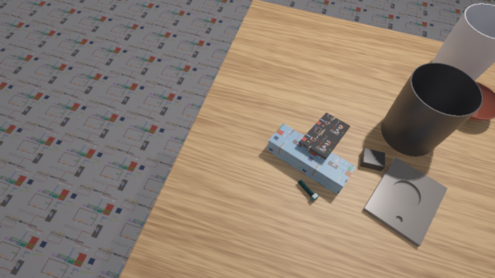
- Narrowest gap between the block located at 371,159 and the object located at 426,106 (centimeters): 2.6
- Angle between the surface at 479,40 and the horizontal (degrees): 90
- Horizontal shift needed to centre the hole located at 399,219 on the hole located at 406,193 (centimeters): 4.3
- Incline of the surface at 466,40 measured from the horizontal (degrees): 89
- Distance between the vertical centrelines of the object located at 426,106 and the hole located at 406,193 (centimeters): 11.5
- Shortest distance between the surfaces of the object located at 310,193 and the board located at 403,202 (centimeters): 6.3
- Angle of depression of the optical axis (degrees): 58
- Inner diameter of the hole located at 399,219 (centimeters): 1.0
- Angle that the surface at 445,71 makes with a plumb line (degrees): 0
